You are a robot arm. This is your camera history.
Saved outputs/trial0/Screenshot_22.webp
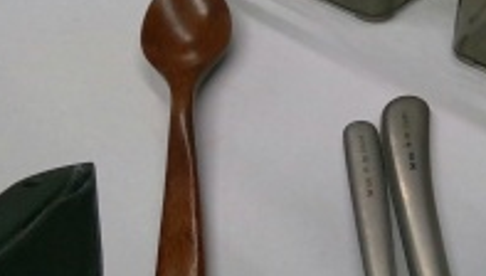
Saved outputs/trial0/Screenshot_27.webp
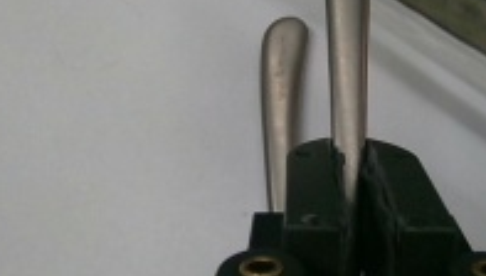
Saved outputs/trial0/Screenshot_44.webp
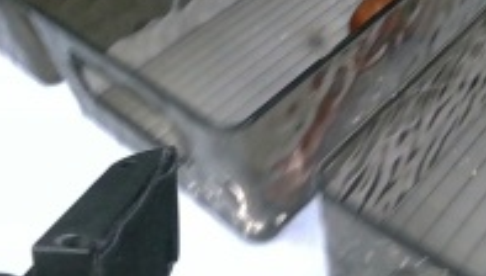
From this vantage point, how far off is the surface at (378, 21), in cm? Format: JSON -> {"result_cm": 22.0}
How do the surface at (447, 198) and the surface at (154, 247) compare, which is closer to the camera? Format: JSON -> {"result": "surface at (154, 247)"}
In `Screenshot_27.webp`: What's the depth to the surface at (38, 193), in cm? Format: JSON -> {"result_cm": 20.8}
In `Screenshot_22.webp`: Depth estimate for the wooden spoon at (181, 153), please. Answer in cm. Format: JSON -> {"result_cm": 19.5}
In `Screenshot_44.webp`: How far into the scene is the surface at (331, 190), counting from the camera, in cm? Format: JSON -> {"result_cm": 16.5}
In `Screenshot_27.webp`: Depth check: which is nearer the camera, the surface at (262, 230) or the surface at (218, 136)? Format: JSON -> {"result": "surface at (262, 230)"}
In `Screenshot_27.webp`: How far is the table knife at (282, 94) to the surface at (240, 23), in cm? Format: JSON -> {"result_cm": 4.2}
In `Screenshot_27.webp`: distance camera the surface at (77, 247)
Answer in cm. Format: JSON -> {"result_cm": 19.6}
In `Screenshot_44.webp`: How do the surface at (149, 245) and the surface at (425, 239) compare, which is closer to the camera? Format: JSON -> {"result": "surface at (149, 245)"}
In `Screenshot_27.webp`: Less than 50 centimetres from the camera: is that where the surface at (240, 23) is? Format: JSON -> {"result": true}
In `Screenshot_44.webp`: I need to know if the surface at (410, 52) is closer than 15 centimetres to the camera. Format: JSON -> {"result": false}
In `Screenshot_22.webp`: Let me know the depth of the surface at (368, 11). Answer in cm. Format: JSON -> {"result_cm": 24.4}
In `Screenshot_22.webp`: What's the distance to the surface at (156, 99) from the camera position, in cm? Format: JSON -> {"result_cm": 23.2}
